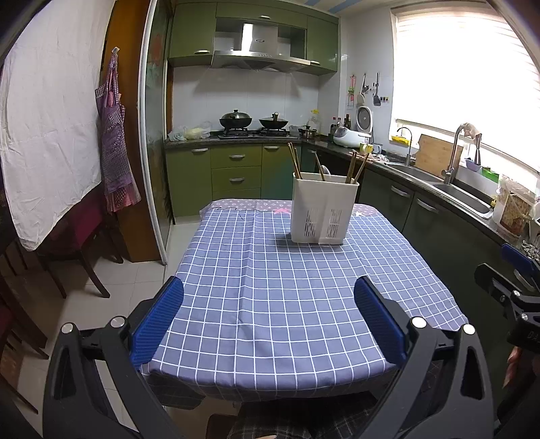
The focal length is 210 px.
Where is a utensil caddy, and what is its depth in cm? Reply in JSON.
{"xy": [324, 211], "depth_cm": 44.9}
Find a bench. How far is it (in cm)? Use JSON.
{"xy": [270, 304], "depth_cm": 33.0}
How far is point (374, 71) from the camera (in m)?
1.386
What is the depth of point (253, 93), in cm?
202.6
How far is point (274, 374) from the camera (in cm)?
21.7
